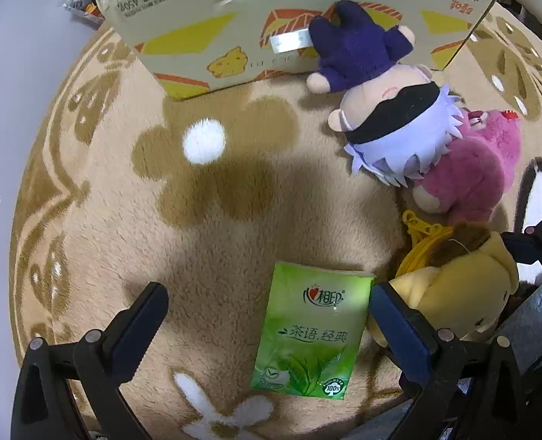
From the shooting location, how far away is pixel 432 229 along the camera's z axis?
11.0 centimetres

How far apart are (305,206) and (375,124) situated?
0.199ft

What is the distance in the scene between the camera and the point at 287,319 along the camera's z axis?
0.11m

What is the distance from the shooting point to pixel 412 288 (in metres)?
0.10

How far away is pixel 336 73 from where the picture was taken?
106mm

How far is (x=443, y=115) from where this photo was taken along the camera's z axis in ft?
0.33

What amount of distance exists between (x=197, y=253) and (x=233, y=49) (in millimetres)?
125

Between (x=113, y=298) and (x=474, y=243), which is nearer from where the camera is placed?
(x=474, y=243)

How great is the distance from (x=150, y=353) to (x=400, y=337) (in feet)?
0.50

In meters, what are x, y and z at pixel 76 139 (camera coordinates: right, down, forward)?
(-0.199, -0.081, 0.174)

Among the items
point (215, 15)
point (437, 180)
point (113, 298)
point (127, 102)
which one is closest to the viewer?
point (215, 15)

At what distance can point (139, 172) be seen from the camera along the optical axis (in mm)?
148

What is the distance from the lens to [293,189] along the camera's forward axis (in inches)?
5.48

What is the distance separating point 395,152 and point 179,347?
0.17m

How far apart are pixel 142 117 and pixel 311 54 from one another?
13.4 cm

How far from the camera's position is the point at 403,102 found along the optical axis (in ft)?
0.31

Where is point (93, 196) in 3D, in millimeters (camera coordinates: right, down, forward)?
(-139, -18, 150)

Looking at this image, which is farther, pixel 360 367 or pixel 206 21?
pixel 360 367

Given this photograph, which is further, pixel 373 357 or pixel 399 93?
pixel 373 357

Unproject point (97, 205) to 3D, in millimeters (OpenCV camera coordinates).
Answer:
(-132, -10, 148)

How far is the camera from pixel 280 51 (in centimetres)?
10.2

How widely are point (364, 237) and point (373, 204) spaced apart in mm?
21

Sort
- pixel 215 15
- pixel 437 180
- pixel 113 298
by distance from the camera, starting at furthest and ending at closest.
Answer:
pixel 113 298
pixel 437 180
pixel 215 15
